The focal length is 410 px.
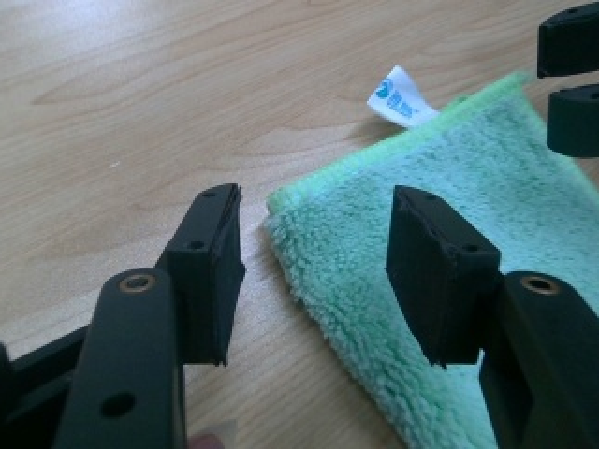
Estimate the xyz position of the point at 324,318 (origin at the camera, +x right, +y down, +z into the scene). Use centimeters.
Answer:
(0.7, 2.5, 11.0)

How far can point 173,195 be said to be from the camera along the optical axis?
13.6 centimetres

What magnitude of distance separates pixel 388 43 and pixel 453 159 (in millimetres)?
73

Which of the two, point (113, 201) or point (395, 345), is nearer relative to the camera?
point (395, 345)

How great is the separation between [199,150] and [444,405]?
0.112 m

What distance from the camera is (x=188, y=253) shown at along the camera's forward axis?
74 mm

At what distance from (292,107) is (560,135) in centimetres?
9.5

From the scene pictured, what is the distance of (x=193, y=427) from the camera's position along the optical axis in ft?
0.359

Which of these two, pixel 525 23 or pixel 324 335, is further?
pixel 525 23

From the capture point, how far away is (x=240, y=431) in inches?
4.40

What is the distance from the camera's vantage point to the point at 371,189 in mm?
129

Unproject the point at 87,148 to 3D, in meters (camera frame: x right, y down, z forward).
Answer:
(-0.073, -0.026, 0.137)

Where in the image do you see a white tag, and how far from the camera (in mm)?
(399,96), 157 mm

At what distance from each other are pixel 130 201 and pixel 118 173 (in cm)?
1.2

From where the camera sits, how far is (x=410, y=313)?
0.092 metres

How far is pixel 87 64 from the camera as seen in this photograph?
15.2 centimetres

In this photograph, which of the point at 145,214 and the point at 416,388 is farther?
the point at 145,214

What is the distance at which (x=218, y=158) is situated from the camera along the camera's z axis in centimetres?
14.6
